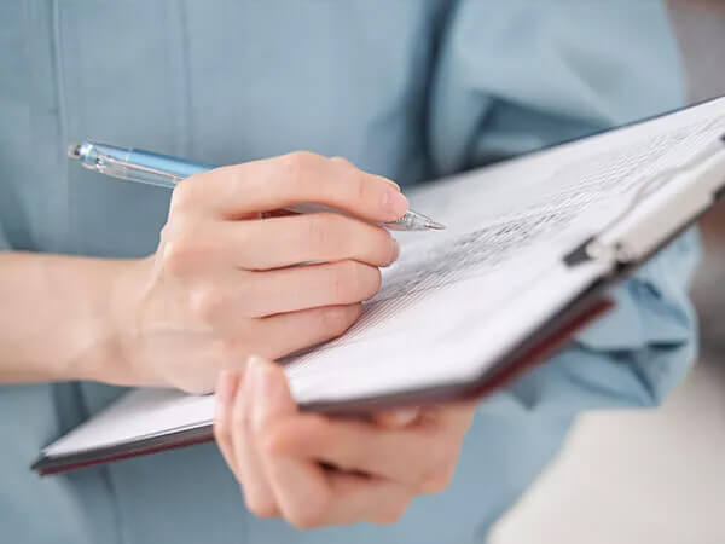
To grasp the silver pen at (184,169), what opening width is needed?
0.4 inches
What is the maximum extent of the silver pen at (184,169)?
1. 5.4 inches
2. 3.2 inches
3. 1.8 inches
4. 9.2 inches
1. 5.4 inches
